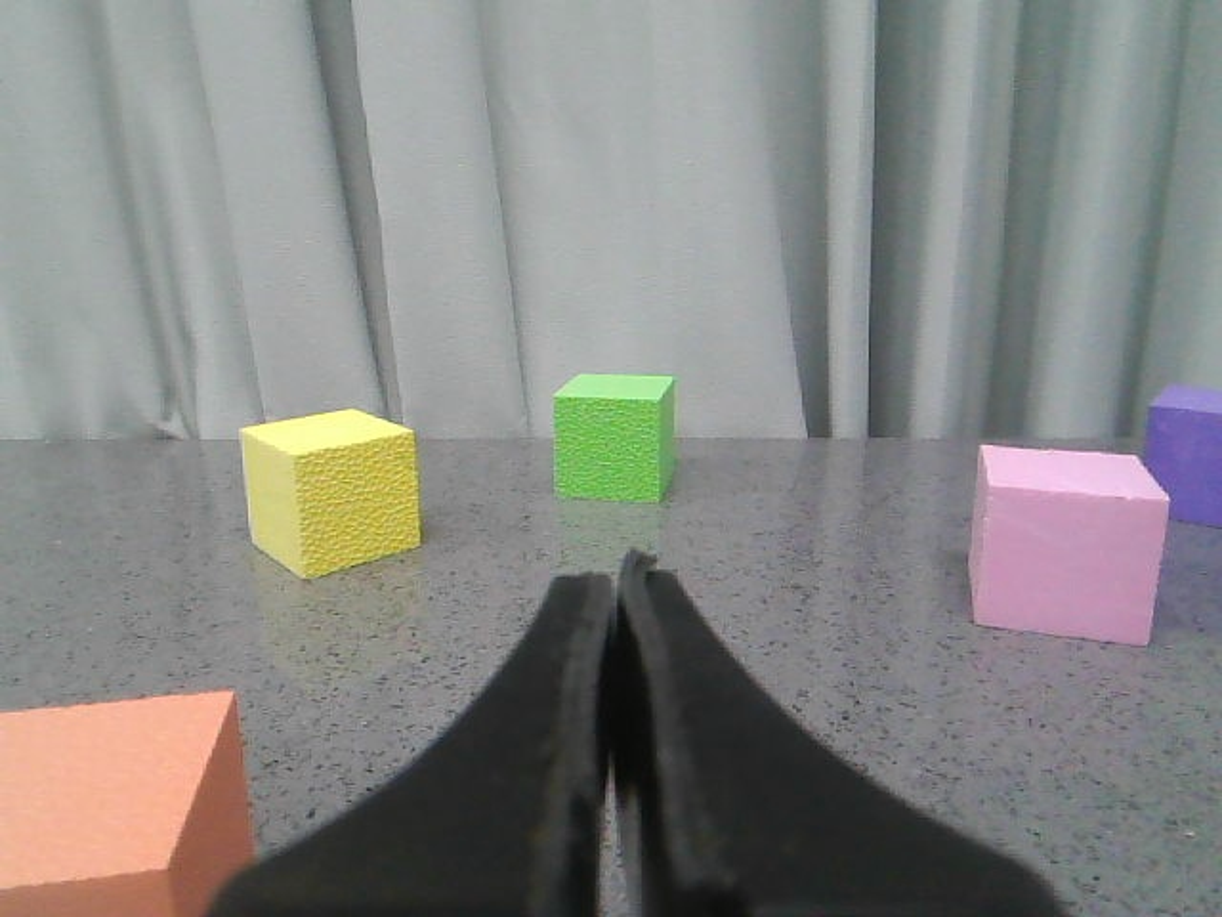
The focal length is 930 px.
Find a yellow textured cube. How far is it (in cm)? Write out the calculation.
Location: (333, 482)
Endpoints: (248, 507), (416, 479)
Span in the image = sqrt((416 - 248)^2 + (507 - 479)^2) = 170 px
Real span: about 8.4 cm
Depth = focal length * real span / span in the image = 930 * 8.4 / 170 = 46.0 cm
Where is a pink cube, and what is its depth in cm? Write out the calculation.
Location: (1066, 524)
Endpoints: (1058, 634), (1077, 452)
Span in the image = sqrt((1077 - 1058)^2 + (634 - 452)^2) = 183 px
Real span: about 7.7 cm
Depth = focal length * real span / span in the image = 930 * 7.7 / 183 = 39.1 cm
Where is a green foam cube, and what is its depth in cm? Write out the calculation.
Location: (613, 419)
Endpoints: (613, 375), (613, 499)
Span in the image = 499 - 375 = 124 px
Real span: about 7.4 cm
Depth = focal length * real span / span in the image = 930 * 7.4 / 124 = 55.5 cm
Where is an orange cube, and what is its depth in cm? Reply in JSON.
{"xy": [125, 810], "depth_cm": 17.4}
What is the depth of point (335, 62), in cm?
61.6
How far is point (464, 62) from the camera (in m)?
0.596
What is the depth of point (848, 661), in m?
0.350
